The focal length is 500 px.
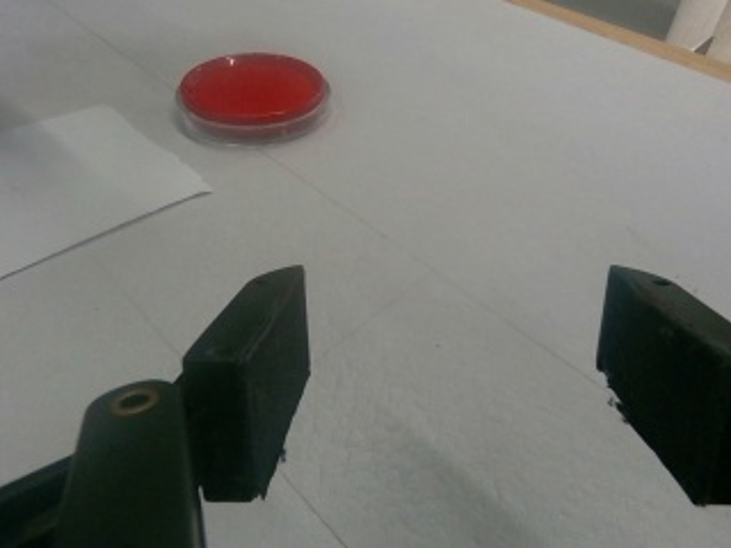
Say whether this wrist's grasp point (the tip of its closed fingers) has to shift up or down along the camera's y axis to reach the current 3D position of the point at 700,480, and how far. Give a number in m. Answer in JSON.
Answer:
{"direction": "down", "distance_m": 0.023}

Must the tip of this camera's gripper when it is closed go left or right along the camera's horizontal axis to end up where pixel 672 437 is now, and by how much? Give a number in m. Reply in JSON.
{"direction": "right", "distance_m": 0.029}

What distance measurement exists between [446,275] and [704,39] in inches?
85.43

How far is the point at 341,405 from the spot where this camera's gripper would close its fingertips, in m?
0.063

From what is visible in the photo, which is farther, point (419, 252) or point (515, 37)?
point (515, 37)

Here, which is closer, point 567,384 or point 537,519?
point 537,519

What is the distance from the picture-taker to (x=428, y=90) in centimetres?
30.6

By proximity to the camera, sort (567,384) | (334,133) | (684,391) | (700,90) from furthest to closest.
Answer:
(700,90)
(334,133)
(567,384)
(684,391)

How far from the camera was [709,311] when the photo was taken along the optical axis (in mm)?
73

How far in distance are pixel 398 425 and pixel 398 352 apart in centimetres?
2.7

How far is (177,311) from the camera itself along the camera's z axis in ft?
0.598

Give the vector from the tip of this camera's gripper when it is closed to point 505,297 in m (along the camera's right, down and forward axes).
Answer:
(0.035, 0.003, 0.076)

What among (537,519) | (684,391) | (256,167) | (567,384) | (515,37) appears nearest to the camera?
(684,391)

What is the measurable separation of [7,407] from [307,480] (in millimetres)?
93

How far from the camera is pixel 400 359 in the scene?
168 mm

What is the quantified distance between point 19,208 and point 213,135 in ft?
0.291

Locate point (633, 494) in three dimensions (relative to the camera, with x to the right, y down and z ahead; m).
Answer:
(0.077, 0.063, 0.136)

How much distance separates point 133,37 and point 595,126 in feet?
0.999

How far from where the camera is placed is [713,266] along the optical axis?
7.91 inches

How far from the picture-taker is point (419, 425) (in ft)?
0.498

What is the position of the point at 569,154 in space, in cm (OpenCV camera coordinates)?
(11.1, -6.5, 25.9)

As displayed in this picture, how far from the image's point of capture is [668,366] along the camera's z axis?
73 mm

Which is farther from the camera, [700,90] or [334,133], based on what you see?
[700,90]

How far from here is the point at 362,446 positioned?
147mm

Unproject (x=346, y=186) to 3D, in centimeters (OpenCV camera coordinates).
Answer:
(-0.9, -4.1, 23.6)

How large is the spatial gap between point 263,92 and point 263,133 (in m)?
0.032

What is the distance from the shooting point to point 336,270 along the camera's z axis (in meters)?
0.197
